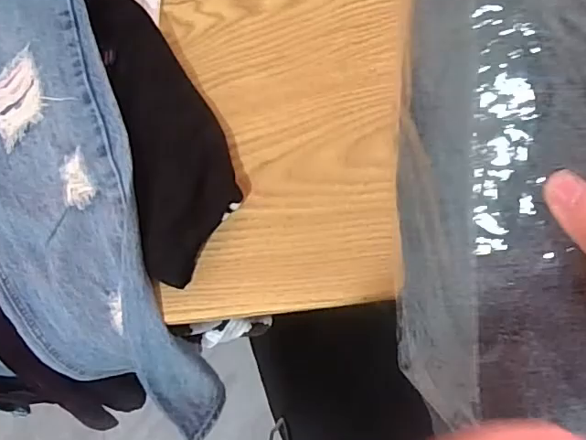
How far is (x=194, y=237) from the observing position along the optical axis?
0.432 metres

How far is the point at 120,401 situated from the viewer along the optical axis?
0.581 m

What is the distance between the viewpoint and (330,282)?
15.90 inches

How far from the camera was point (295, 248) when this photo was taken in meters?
0.420

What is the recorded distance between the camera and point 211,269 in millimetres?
441

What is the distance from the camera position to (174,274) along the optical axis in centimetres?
43.6

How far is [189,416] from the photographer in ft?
1.802

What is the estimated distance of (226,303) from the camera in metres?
0.430
